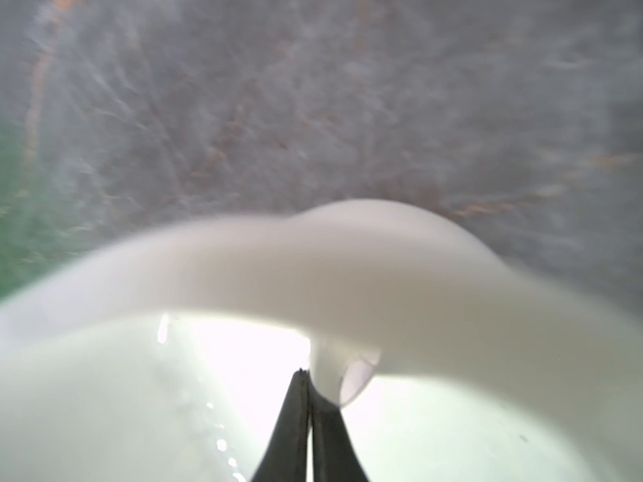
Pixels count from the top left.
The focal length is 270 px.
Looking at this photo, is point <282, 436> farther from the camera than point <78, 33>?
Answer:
no
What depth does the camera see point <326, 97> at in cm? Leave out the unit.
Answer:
7.3
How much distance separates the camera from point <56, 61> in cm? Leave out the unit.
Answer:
9.6
